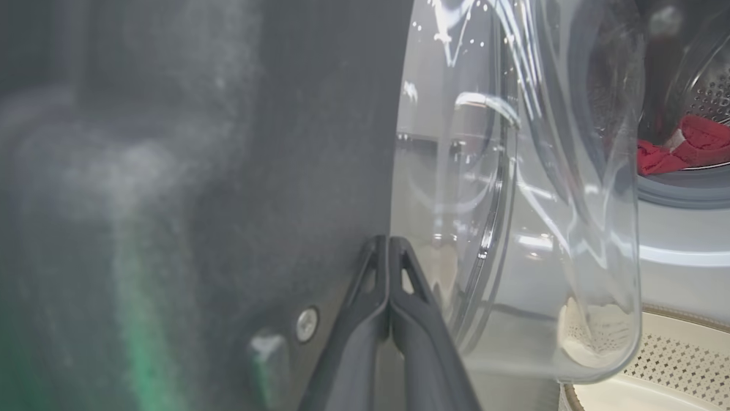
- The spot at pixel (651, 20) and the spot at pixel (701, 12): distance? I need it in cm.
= 6.8
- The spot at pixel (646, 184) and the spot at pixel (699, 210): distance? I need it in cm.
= 6.9
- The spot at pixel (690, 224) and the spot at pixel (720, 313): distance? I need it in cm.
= 14.9
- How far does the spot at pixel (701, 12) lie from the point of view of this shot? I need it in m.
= 0.510
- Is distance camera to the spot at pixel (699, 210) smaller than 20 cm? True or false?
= False
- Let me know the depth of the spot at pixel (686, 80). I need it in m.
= 0.562
